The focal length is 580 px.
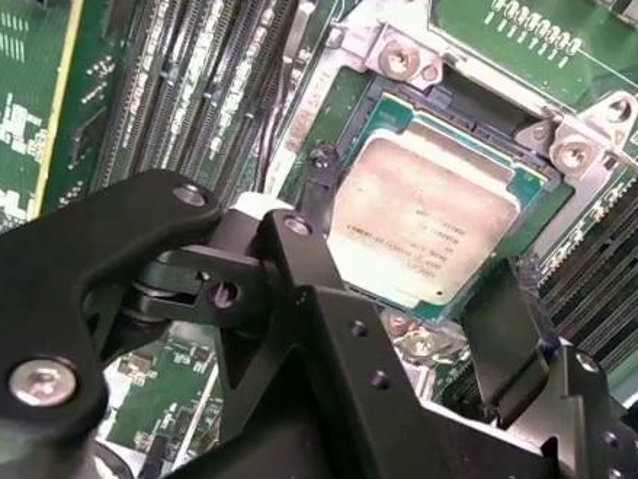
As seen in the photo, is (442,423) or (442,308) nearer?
(442,423)

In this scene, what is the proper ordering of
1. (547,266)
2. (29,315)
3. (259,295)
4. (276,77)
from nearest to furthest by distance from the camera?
(29,315) < (259,295) < (276,77) < (547,266)

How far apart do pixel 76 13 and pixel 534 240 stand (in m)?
0.115

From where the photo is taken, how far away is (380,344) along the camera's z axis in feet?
0.280

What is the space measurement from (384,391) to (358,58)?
79 millimetres

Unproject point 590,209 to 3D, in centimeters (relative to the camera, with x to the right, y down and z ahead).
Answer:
(7.0, -0.8, 14.2)

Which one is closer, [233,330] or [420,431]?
[420,431]

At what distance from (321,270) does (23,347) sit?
50 millimetres

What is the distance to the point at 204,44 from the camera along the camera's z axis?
0.131m

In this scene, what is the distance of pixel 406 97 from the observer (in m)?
0.131

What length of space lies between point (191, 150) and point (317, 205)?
36mm

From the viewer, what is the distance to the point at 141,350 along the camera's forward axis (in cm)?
19.0

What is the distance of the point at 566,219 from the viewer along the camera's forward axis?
0.469 ft

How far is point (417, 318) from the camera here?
16.4 cm

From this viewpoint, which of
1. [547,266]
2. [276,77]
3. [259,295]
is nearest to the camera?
[259,295]

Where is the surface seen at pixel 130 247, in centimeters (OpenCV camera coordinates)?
(-2.8, 0.1, 8.9)

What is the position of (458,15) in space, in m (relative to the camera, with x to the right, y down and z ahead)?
(0.030, -0.048, 0.121)

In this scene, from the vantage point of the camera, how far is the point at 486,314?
14.6 centimetres

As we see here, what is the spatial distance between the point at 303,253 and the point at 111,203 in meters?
0.033

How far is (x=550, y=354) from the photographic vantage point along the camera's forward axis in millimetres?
120

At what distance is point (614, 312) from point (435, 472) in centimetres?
11.5

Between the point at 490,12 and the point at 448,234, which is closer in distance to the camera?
the point at 490,12

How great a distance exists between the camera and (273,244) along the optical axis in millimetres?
109
